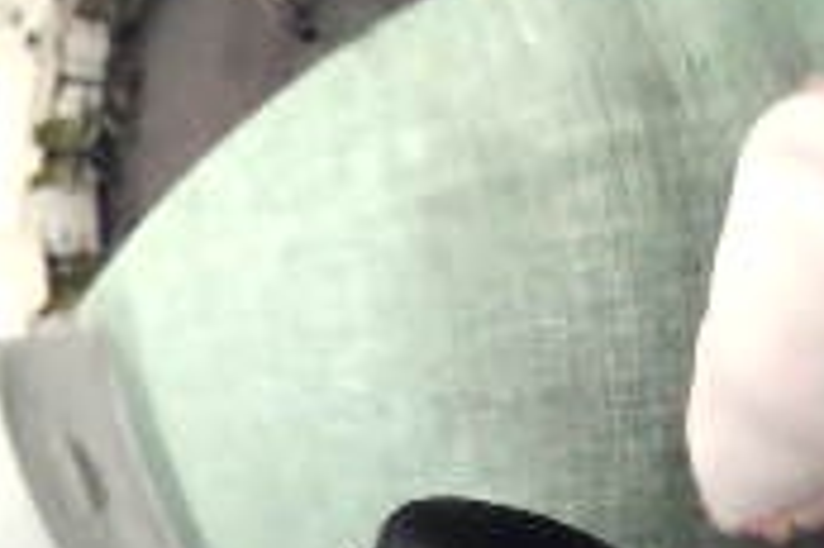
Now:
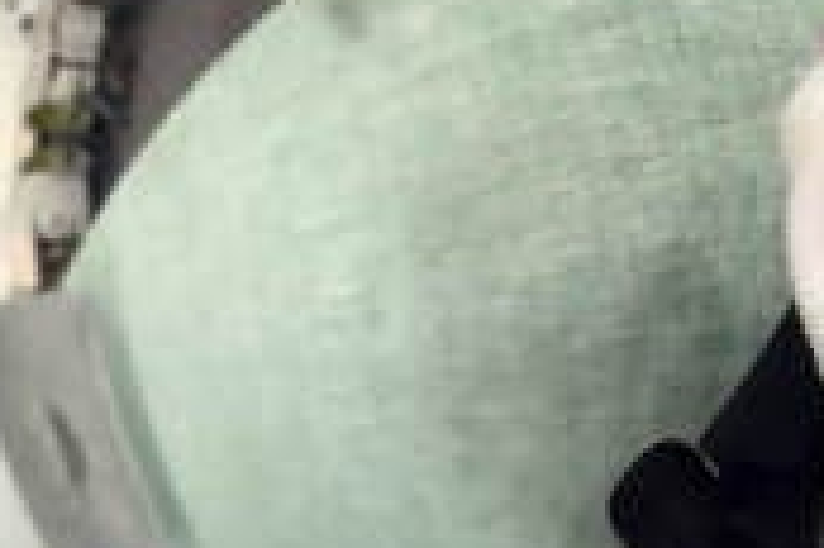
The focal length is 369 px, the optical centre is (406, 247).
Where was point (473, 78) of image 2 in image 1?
[466, 209]
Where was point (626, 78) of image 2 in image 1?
[610, 225]
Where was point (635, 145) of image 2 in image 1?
[614, 291]
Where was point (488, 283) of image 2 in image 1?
[478, 395]
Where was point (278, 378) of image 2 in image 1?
[294, 444]
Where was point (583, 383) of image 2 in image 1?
[558, 481]
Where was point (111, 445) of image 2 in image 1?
[130, 474]
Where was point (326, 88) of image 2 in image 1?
[328, 192]
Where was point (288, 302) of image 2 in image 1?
[301, 382]
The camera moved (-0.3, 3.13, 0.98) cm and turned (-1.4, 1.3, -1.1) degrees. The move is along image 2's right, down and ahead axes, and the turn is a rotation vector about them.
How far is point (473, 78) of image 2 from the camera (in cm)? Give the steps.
In image 1: (466, 209)
Lens distortion: too large to triangulate
Estimated depth ≈ 8.9 cm
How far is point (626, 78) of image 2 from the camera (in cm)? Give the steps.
In image 1: (610, 225)
Lens distortion: too large to triangulate
Estimated depth ≈ 6.9 cm
